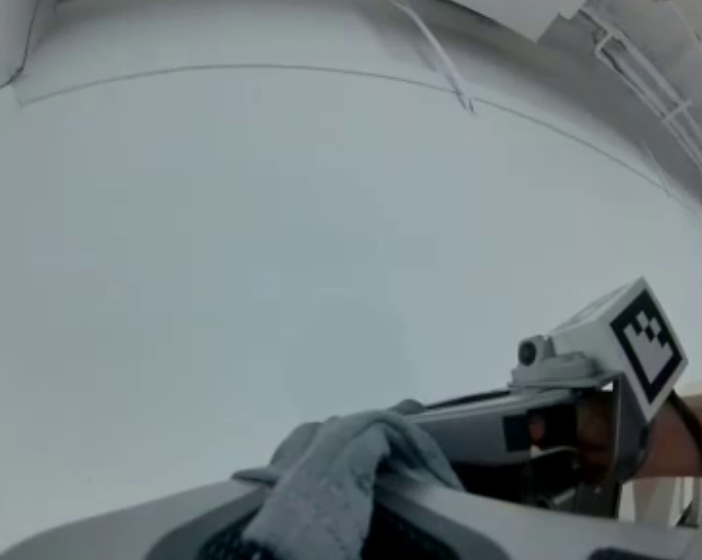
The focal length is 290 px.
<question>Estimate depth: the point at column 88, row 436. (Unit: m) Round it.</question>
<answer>Looks like 0.35 m.</answer>
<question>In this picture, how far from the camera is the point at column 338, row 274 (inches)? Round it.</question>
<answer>Roughly 24 in from the viewpoint.</answer>
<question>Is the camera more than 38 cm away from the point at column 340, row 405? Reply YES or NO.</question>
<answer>YES</answer>
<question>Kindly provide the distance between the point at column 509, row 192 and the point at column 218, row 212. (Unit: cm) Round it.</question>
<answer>Best guess: 89 cm.</answer>
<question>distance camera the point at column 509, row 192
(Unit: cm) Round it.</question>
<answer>Roughly 94 cm from the viewpoint.</answer>
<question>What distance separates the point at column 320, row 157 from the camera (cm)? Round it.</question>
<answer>That's 74 cm.</answer>
